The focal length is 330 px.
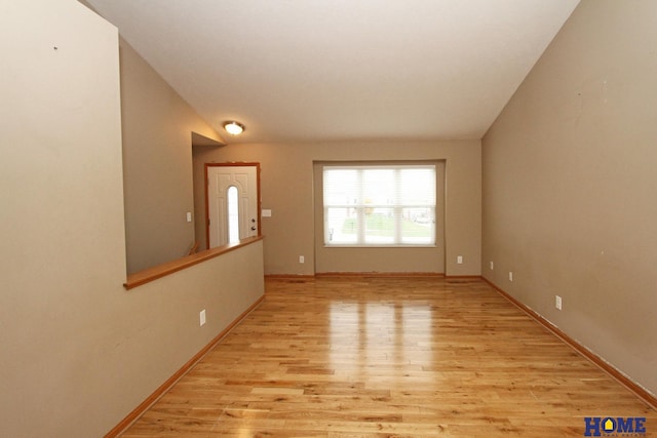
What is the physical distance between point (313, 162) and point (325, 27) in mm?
2803

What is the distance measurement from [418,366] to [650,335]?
1528 mm

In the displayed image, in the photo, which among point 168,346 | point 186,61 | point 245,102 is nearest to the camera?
point 168,346

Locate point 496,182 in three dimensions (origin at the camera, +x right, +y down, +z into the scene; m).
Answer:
(2.50, -0.55, 4.97)

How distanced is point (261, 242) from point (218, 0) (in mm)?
2810

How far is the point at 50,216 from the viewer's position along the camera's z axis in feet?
5.13

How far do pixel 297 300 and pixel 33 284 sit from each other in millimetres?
3355

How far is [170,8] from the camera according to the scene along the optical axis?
10.0 feet

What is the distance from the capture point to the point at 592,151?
110 inches

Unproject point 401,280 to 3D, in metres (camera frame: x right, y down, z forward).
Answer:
(1.24, 1.04, 5.65)

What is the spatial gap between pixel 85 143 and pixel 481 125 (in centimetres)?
504

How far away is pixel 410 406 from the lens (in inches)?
84.4

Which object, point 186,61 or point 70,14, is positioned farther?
point 186,61

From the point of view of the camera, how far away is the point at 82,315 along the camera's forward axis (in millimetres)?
1729

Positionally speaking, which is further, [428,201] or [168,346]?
[428,201]

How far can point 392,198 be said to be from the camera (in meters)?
5.96

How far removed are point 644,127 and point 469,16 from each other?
68.0 inches

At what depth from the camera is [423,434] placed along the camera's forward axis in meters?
1.89

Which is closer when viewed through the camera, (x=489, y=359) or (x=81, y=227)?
(x=81, y=227)

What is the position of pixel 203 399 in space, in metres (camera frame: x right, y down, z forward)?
(-0.84, 1.22, 2.25)

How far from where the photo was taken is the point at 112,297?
6.32ft

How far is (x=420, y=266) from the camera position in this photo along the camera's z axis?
593cm

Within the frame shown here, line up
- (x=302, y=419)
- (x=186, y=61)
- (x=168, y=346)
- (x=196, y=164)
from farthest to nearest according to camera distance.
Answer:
(x=196, y=164), (x=186, y=61), (x=168, y=346), (x=302, y=419)
